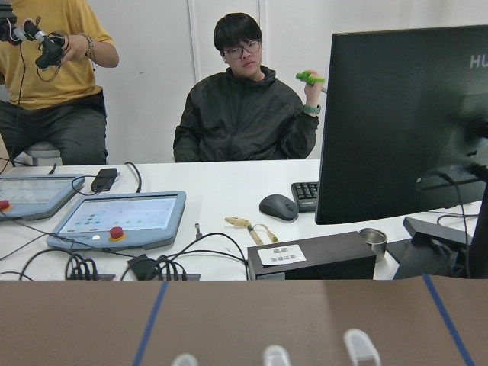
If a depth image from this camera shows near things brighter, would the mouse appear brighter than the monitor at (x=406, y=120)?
no
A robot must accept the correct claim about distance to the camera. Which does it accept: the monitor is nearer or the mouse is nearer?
the monitor is nearer
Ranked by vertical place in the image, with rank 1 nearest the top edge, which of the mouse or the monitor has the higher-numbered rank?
the mouse
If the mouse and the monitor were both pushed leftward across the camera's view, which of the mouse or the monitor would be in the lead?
the mouse
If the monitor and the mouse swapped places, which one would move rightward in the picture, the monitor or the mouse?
the mouse
